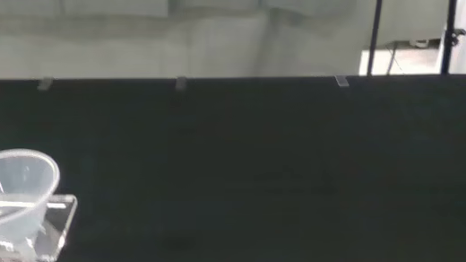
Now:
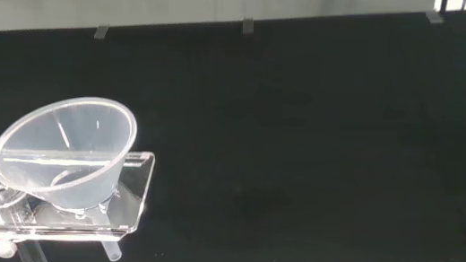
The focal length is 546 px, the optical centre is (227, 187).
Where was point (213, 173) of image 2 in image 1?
[141, 215]
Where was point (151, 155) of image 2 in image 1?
[73, 198]
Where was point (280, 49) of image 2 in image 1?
[208, 106]
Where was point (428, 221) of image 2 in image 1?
[322, 257]
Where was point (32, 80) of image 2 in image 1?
out of view
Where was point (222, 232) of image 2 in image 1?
out of view
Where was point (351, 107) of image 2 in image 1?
[266, 159]
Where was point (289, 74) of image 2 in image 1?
[215, 129]
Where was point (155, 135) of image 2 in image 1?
[90, 181]
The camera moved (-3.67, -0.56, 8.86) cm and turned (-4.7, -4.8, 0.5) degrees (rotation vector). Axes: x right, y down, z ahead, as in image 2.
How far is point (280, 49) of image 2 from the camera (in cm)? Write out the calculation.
In image 1: (208, 106)
Lens distortion: small
Corrected for the turn = (208, 106) rotated by (4.7, 4.8, -0.5) degrees = (253, 59)
Disparity in x = 253 - 280 = -27 px
Pixels from centre = 253 - 227 = 26 px
Depth = (focal length * move right - pixels from centre * move ahead) / disparity = (546 * (-3.67) - 26 * 8.86) / (-27) = (-2003.82 - 230.36) / (-27) = -2234.18 / (-27) = 82.7 cm
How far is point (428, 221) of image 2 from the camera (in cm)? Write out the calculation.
In image 1: (322, 257)
Lens distortion: small
Corrected for the turn = (322, 257) rotated by (4.7, 4.8, -0.5) degrees = (370, 212)
Disparity in x = 370 - 428 = -58 px
Pixels from centre = 370 - 227 = 143 px
Depth = (focal length * move right - pixels from centre * move ahead) / disparity = (546 * (-3.67) - 143 * 8.86) / (-58) = (-2003.82 - 1266.98) / (-58) = -3270.8 / (-58) = 56.4 cm
